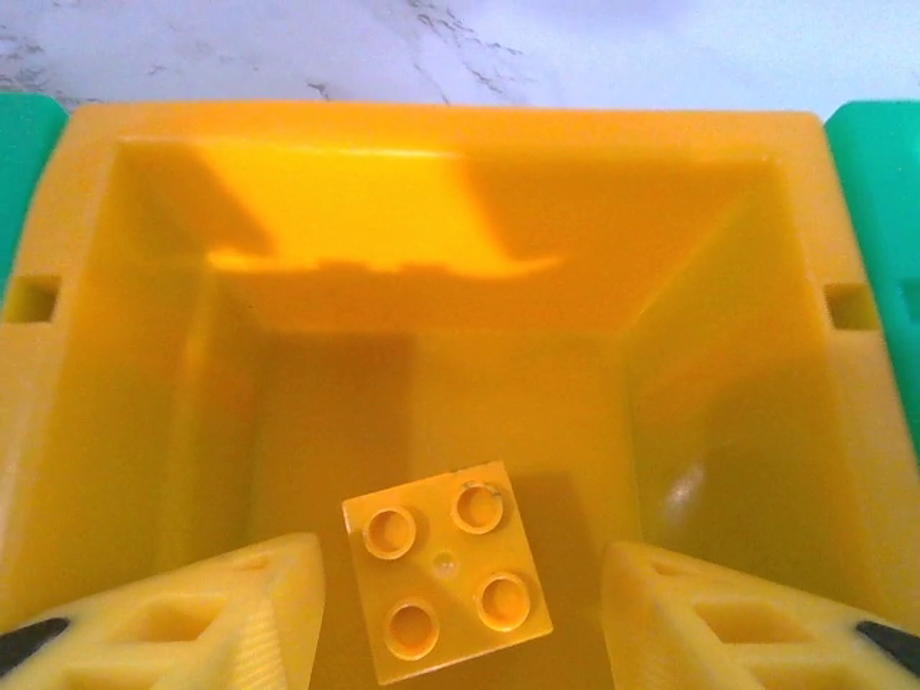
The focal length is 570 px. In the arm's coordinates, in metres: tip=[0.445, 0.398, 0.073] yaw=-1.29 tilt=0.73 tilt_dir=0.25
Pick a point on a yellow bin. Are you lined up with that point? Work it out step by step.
Yellow bin: pixel (431, 158)
Going straight down, the gripper lands at: (461, 563)
Error right in the image ≈ -0.006 m
Error up in the image ≈ 0.059 m
Image right, in the arm's axes = (cos(yaw), sin(yaw)) = (cos(-1.29), sin(-1.29)) = (0.277, -0.961)
Image up, in the arm's axes = (-sin(yaw), cos(yaw)) = (0.961, 0.277)
Move = error right · image right + error up · image up = -0.006 · (0.277, -0.961) + 0.059 · (0.961, 0.277) = (0.055, 0.022) m
Target = tip + move = (0.445, 0.398) + (0.055, 0.022) = (0.500, 0.420) m
Length of the move = √(0.055² + 0.022²) = 0.059 m
Lined up (within 0.02 m)? 0.059 ≥ 0.02, so no
